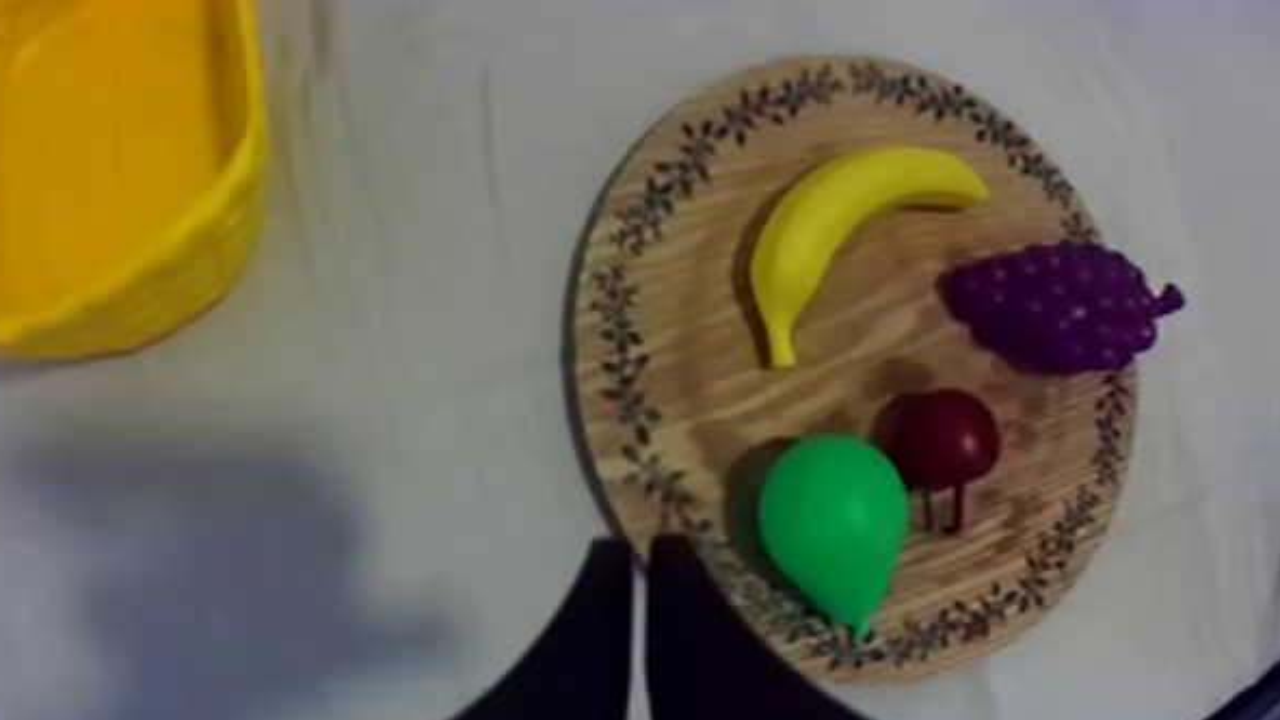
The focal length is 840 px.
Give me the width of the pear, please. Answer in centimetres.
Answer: 6.6
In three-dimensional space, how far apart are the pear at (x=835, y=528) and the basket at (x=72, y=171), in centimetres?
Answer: 40.5
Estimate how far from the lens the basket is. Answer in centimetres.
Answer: 34.1
